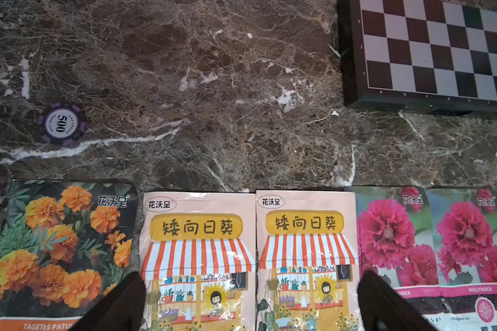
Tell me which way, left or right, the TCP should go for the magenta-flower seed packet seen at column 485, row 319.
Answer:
right
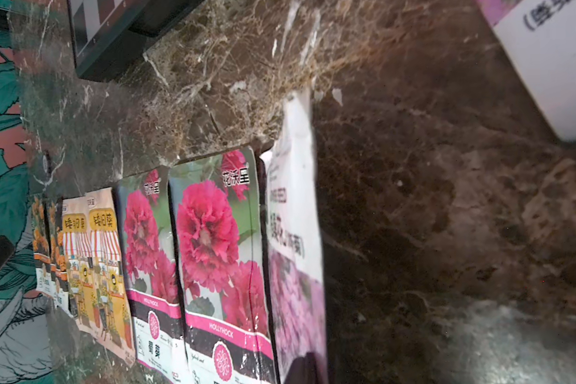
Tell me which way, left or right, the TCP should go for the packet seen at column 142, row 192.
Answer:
left
